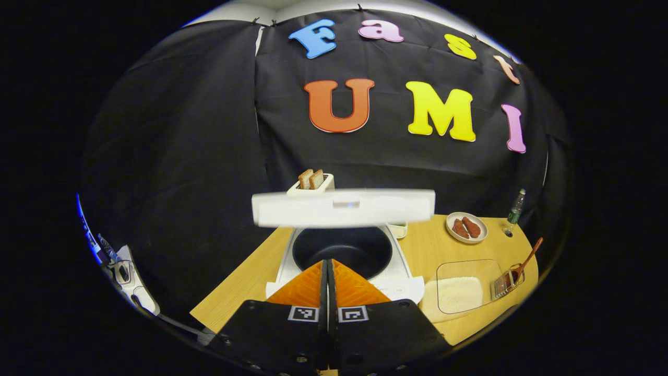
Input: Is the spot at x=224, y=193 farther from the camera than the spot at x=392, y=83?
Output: Yes.
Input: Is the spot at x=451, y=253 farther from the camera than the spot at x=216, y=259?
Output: No.
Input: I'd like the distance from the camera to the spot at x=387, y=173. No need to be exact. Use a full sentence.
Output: The distance between the lens and the spot at x=387, y=173 is 701 millimetres.
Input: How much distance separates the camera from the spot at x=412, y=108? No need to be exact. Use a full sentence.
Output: From the viewpoint of this photo, the spot at x=412, y=108 is 558 millimetres away.
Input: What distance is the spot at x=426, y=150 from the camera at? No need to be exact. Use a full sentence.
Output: The distance between the lens and the spot at x=426, y=150 is 614 millimetres.
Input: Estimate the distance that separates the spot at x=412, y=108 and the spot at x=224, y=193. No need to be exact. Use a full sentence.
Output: Going straight from the spot at x=412, y=108 to the spot at x=224, y=193 covers 931 millimetres.
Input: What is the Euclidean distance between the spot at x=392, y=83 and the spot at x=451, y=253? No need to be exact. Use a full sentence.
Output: The distance separating the spot at x=392, y=83 and the spot at x=451, y=253 is roughly 762 millimetres.
